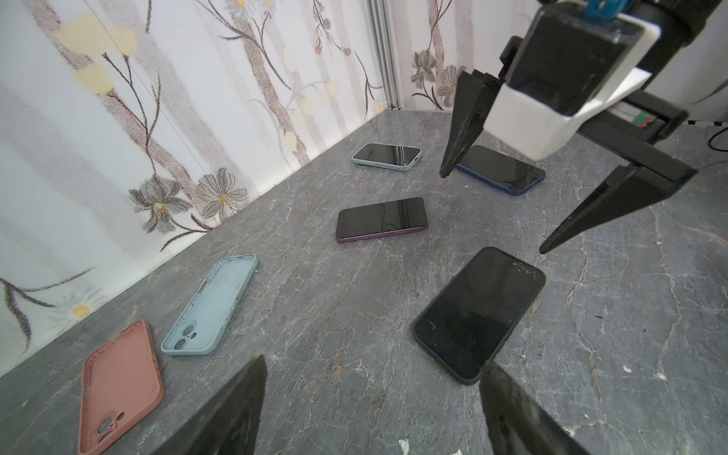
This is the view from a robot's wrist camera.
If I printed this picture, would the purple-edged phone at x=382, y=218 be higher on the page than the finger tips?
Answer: yes
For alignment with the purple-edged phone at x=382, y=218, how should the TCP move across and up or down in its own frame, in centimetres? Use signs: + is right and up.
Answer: [2.0, -8.8]
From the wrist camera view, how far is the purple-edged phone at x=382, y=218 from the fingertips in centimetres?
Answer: 31.9
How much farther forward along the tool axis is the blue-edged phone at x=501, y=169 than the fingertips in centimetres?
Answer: 36.0
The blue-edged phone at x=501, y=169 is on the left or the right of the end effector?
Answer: right
